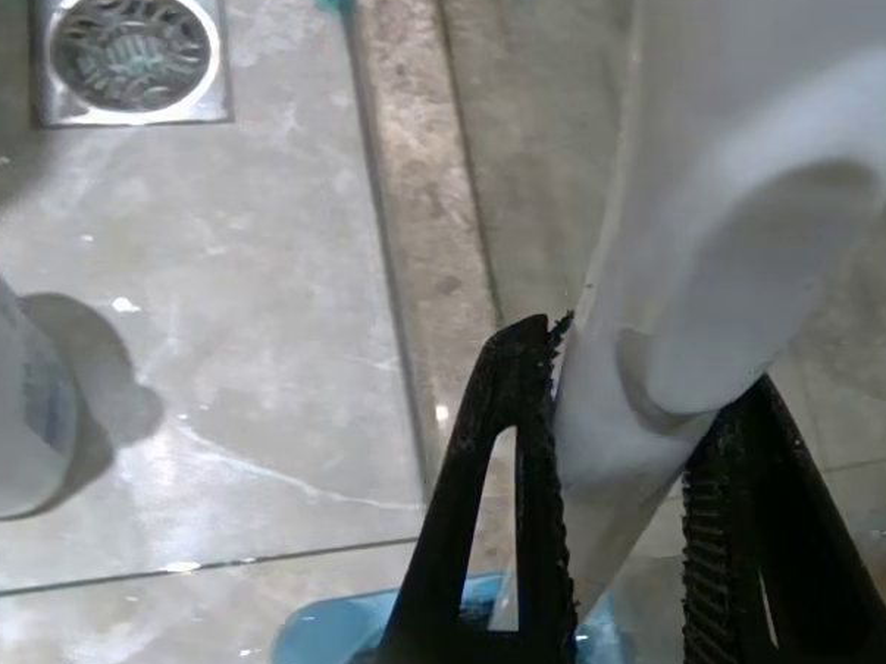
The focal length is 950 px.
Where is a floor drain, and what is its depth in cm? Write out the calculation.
Position in the image: (131, 72)
Endpoints: (35, 48), (220, 45)
Size in pixels = sqrt((220 - 35)**2 + (48 - 45)**2) = 185 px
True size ~ 9.5 cm
Depth = focal length * true size / size in pixels = 950 * 9.5 / 185 = 48.8 cm
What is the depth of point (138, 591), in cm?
42.3
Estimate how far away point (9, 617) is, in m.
0.409
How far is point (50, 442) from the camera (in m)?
0.395
